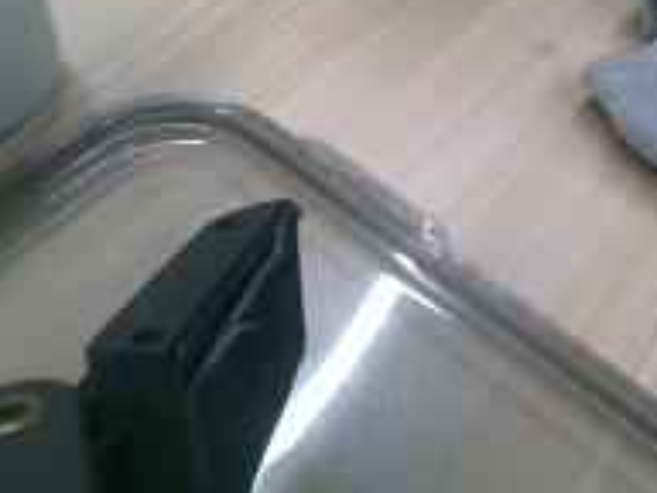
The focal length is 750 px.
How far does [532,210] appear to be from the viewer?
0.168 meters

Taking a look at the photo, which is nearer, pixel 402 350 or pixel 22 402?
pixel 22 402

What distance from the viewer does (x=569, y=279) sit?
0.523ft

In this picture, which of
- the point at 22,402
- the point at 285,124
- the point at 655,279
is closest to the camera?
the point at 22,402

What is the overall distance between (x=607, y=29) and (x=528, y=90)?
3.7 centimetres

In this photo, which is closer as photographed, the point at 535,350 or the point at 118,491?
the point at 118,491

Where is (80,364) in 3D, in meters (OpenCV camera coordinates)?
(-0.044, 0.021, 0.148)

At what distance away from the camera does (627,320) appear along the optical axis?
0.506ft

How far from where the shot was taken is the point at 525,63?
19.2cm

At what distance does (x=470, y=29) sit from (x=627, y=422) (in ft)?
0.369

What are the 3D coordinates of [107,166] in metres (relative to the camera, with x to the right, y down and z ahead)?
(-0.046, -0.018, 0.170)

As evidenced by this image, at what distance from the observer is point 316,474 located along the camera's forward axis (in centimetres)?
13.8

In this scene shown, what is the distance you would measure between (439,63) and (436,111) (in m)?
0.016

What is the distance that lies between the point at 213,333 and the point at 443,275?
8.4cm

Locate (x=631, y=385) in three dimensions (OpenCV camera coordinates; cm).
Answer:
(6.2, 2.9, 14.5)

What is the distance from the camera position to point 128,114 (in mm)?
177

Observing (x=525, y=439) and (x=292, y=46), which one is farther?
(x=292, y=46)

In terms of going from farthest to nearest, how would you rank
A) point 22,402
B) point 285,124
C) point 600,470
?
point 285,124 > point 600,470 > point 22,402

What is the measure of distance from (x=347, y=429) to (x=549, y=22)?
12.7 cm

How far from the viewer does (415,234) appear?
0.533 ft

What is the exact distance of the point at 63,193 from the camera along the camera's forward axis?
0.546 ft

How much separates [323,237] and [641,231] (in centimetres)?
7.4

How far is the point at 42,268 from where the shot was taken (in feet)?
0.517
